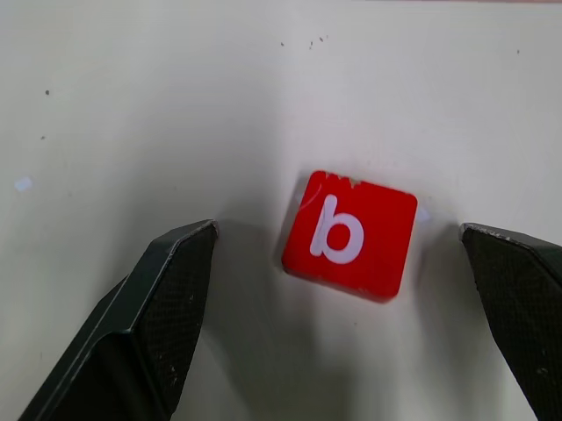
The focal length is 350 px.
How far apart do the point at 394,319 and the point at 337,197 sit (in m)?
0.038

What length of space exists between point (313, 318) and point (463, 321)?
0.042 meters

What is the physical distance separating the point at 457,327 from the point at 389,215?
0.119 feet

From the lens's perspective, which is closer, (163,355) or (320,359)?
(163,355)

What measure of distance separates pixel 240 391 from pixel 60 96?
0.120 m

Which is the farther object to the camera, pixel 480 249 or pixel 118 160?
pixel 118 160

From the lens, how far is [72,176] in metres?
0.115

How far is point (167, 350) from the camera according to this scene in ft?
0.222

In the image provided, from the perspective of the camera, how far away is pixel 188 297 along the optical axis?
0.257 feet

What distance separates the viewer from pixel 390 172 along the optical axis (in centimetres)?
11.3

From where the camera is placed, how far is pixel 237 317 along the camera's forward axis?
97 mm

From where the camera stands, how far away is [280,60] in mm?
135

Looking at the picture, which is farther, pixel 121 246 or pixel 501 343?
pixel 121 246

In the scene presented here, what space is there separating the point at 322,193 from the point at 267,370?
0.169ft

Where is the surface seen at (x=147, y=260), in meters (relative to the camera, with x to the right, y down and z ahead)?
(-0.027, 0.010, 0.072)

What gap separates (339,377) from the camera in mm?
92

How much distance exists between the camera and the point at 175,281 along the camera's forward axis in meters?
0.072

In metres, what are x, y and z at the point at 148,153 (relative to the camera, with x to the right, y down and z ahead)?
(-0.044, -0.019, 0.118)

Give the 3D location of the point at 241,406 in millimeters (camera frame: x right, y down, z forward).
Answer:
(-9, 51, 88)

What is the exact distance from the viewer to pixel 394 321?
9.5 centimetres

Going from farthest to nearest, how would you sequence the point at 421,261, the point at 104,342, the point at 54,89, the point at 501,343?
the point at 54,89, the point at 421,261, the point at 501,343, the point at 104,342

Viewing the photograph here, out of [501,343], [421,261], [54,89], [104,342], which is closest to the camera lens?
[104,342]

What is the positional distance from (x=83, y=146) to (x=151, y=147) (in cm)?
2.4
